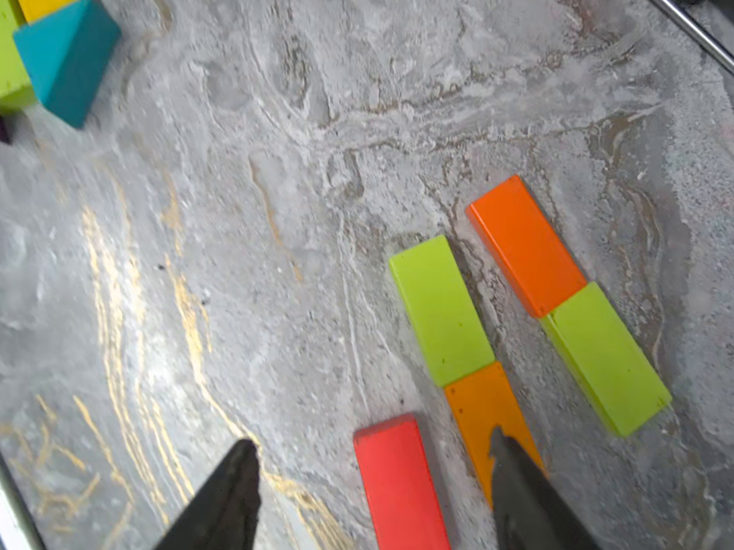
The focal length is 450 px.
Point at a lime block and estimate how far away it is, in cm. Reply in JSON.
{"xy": [605, 360], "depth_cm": 20.8}
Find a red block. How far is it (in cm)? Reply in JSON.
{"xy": [403, 502], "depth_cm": 19.4}
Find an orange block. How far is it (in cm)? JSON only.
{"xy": [525, 244], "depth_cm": 21.8}
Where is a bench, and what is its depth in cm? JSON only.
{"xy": [244, 166], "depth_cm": 23.3}
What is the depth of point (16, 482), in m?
0.200
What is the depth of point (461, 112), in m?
0.245
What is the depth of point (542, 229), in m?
0.219
